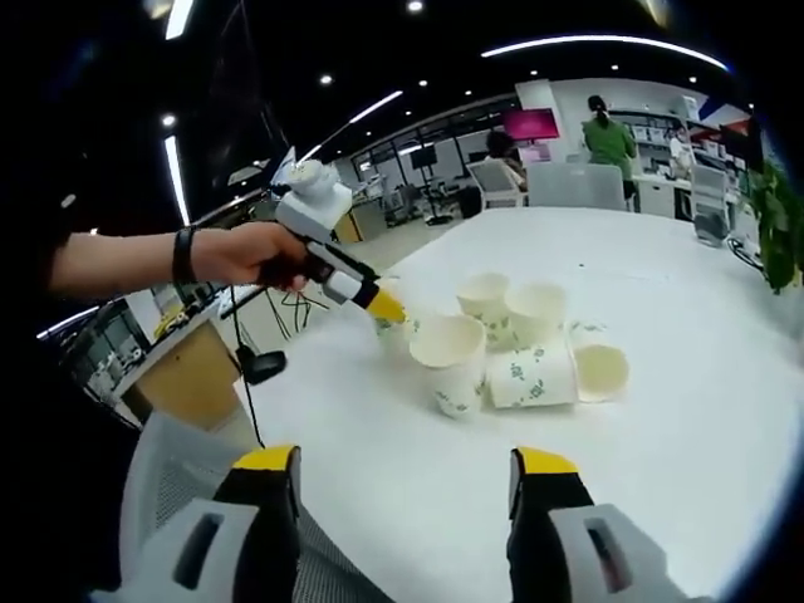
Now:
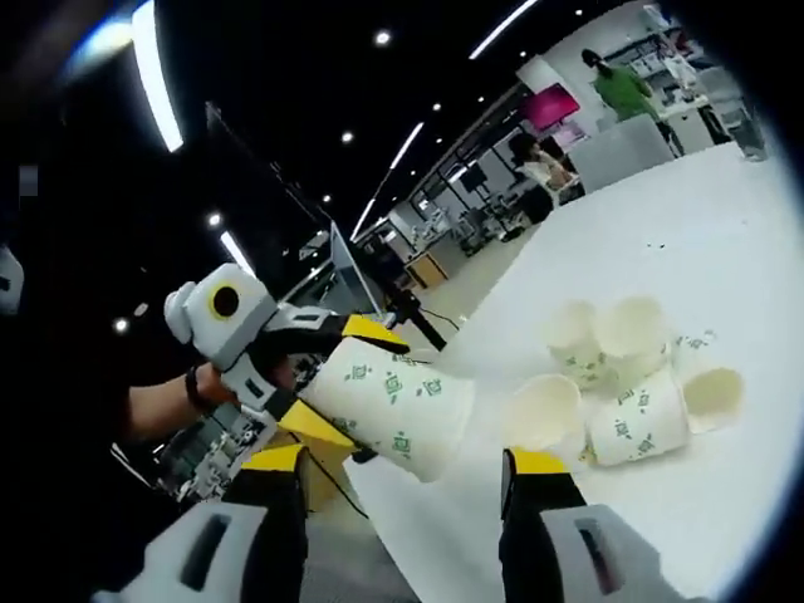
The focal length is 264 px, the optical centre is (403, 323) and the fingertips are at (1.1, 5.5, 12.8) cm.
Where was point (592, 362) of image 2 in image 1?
[495, 322]
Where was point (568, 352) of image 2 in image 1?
[477, 306]
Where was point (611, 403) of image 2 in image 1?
[508, 353]
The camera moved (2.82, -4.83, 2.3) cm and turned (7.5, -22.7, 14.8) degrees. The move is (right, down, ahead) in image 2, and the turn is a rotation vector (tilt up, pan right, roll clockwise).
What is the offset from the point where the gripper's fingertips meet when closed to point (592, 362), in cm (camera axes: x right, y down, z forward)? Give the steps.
Match in image 1: (495, 322)
Lens distortion: too large to triangulate
Depth ≈ 22.4 cm
Right of the camera ≈ 19.9 cm
Down from the camera ≈ 4.1 cm
From the fingertips = (right, down, depth) - fingertips = (19.9, 4.1, 22.4) - (1.1, 5.5, 12.8) = (18.8, -1.4, 9.6) cm
Between the fingers? no
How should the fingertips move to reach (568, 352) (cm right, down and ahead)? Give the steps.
Match in image 1: (477, 306)
Lens distortion: too large to triangulate
Depth ≈ 22.7 cm
Right of the camera ≈ 16.6 cm
Down from the camera ≈ 2.9 cm
From the fingertips = (right, down, depth) - fingertips = (16.6, 2.9, 22.7) - (1.1, 5.5, 12.8) = (15.5, -2.6, 9.9) cm
Between the fingers? no
